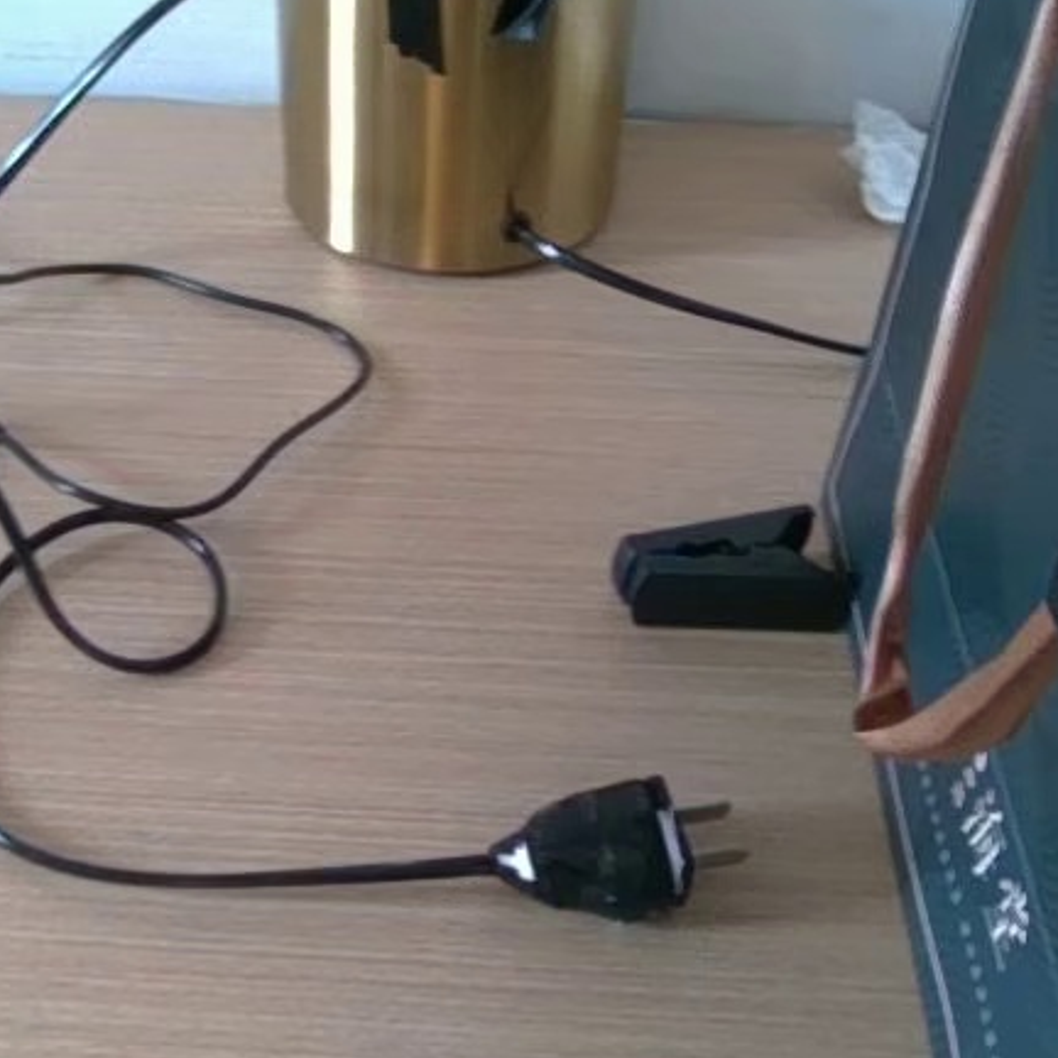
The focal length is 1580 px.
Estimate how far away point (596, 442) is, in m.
0.492
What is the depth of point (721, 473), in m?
0.483
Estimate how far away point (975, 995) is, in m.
0.330
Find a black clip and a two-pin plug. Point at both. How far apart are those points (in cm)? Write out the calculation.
Black clip: at (731, 574), depth ≈ 42.9 cm
Two-pin plug: at (606, 851), depth ≈ 36.6 cm
Gap across the image ≈ 7.9 cm
Depth gap = 42.9 − 36.6 = 6.3 cm
Total distance = √(gap across the image² + depth gap²) = √(7.9² + 6.3²) = 10.1 cm
